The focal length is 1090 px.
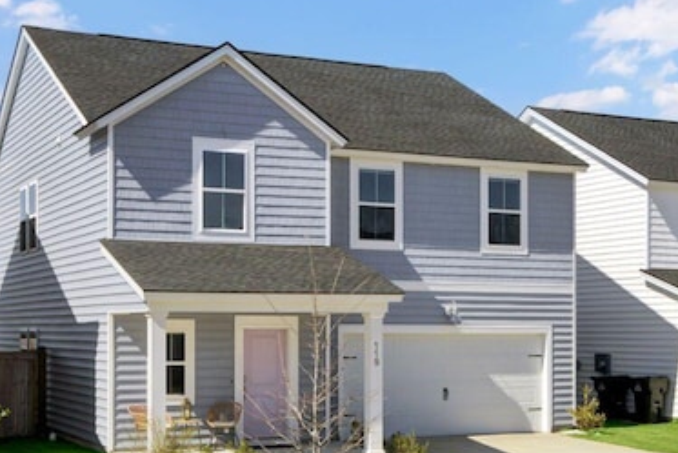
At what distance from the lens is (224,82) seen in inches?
811

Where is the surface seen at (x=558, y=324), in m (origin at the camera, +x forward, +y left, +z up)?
(24.33, -4.85, -2.17)

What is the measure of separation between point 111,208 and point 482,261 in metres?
8.28

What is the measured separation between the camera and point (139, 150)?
1979 centimetres

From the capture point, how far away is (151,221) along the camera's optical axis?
19839 millimetres

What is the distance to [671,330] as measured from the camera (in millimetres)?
26133

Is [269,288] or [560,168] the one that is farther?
[560,168]

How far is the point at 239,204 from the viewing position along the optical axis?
67.9 ft

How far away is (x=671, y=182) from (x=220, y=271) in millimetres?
12914

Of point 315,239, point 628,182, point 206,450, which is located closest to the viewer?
point 206,450

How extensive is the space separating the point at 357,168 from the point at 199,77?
3894 mm

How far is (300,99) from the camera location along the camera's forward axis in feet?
75.7

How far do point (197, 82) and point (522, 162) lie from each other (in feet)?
24.7

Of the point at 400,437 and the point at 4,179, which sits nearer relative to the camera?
the point at 400,437

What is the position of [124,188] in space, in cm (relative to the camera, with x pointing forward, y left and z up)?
(1961, 390, 70)

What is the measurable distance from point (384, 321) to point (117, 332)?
18.9 ft

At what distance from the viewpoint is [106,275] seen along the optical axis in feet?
63.9

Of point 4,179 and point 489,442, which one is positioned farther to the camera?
point 4,179

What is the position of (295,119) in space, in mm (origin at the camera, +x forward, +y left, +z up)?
(21119, 849, 2076)

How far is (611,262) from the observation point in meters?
27.7

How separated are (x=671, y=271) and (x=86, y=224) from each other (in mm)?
14328

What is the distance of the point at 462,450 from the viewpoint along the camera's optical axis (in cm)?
2104

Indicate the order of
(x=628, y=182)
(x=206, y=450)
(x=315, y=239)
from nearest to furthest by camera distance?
(x=206, y=450)
(x=315, y=239)
(x=628, y=182)
